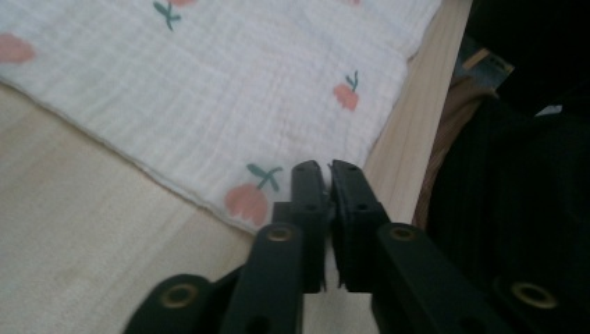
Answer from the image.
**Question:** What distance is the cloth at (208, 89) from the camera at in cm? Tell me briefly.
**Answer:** The cloth at (208, 89) sits about 13.3 centimeters away.

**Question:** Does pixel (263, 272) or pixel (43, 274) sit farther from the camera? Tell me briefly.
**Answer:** That's pixel (43, 274).

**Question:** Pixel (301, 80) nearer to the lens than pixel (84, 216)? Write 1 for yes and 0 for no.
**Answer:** 0

